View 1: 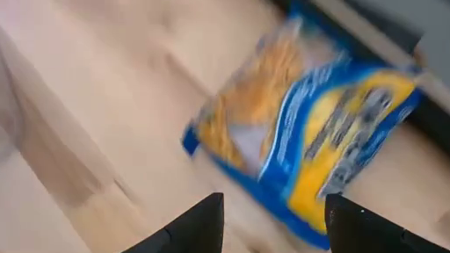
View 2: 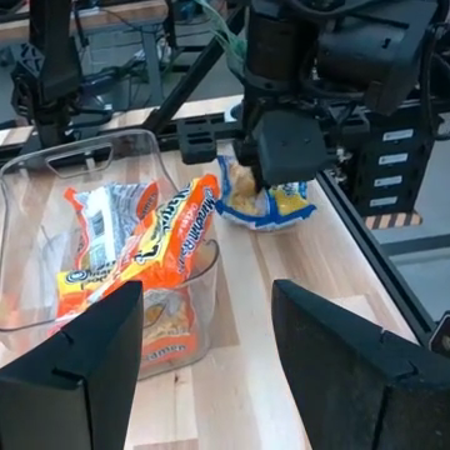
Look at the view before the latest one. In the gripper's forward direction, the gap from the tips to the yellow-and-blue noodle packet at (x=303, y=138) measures 7.6 cm.
